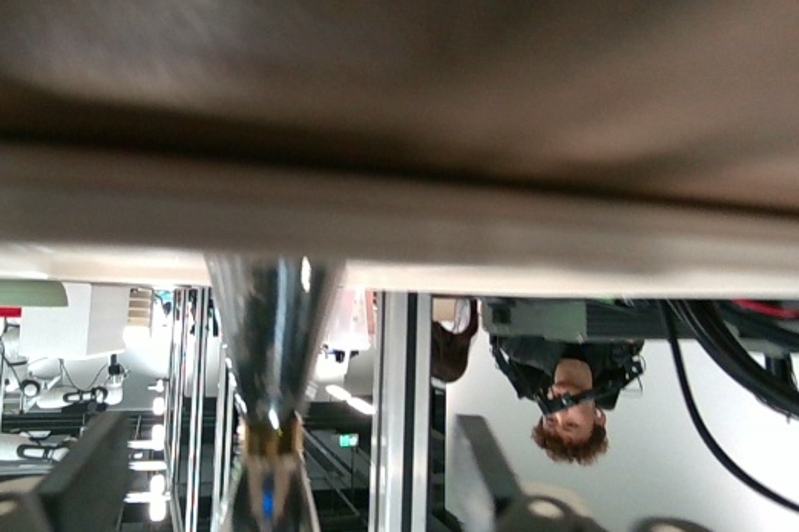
the metal jigger offset above or below gripper aim (wrist camera) (metres; count down as positive):
-0.055
